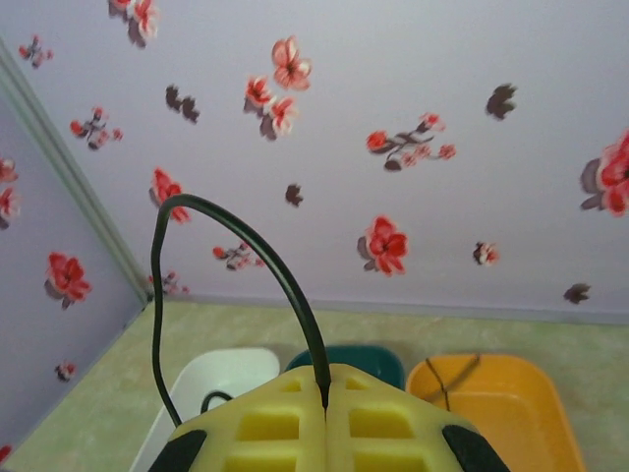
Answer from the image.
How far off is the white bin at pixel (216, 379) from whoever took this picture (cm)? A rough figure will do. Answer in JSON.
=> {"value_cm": 61}
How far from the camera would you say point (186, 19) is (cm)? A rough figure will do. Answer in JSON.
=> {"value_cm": 54}
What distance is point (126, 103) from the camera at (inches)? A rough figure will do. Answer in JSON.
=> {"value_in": 26}
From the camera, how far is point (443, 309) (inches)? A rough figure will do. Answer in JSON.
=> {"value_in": 26}
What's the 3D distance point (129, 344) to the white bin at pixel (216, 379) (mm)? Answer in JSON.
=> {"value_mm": 275}
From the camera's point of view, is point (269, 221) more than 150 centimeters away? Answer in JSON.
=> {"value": false}
